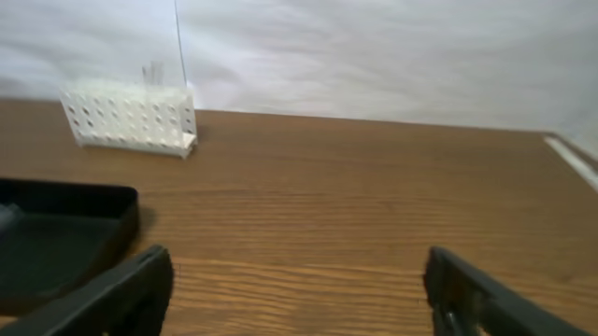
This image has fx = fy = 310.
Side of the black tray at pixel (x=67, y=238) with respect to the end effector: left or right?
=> left
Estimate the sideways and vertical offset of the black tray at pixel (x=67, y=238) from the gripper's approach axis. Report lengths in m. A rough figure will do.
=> 0.24 left, then 0.14 down
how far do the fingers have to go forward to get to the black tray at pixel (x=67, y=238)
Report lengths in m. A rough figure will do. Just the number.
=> 0.17
